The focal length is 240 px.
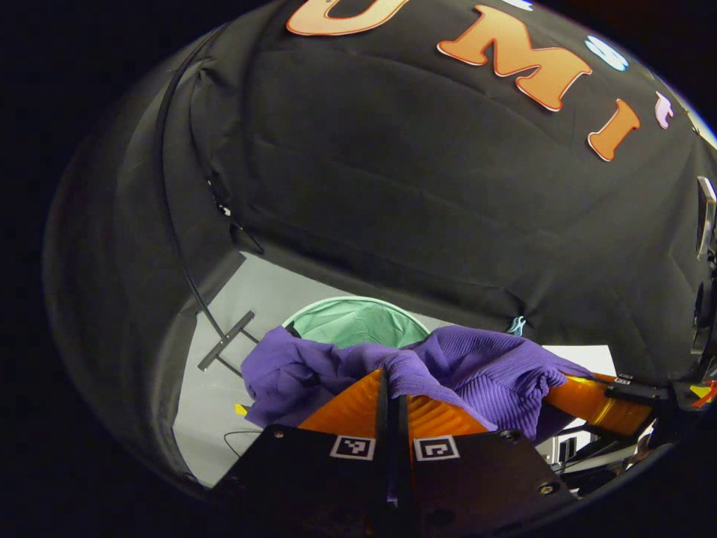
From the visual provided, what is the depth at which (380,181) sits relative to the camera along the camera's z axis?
0.619 metres

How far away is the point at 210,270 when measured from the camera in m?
0.829

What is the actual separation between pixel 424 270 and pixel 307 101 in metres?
0.761

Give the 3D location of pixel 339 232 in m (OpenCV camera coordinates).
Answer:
(-0.068, -0.141, 0.812)

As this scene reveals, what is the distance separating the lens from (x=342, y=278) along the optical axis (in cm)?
101.6

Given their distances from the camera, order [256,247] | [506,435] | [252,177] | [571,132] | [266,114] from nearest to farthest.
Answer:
[506,435] < [571,132] < [266,114] < [252,177] < [256,247]

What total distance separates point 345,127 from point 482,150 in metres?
0.353

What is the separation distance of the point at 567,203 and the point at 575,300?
0.522 m

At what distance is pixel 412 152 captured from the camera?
20.79 inches

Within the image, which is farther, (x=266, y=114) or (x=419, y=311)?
(x=419, y=311)

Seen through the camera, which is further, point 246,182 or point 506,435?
point 246,182

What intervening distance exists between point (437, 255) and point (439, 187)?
1.002ft

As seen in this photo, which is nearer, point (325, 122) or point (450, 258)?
point (325, 122)

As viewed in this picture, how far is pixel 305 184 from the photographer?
672mm

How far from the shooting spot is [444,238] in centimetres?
74.0

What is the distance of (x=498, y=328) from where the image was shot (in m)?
1.079

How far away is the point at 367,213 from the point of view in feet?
2.362

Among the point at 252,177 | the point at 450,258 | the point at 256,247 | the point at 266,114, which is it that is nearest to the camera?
the point at 266,114

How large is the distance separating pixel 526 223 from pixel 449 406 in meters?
0.740

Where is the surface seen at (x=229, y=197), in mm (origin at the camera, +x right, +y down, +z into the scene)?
(-497, -300, 772)

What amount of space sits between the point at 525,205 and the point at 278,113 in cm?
76.4

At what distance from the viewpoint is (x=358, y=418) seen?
82 millimetres

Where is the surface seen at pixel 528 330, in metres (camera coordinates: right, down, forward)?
(0.872, 0.370, 0.974)
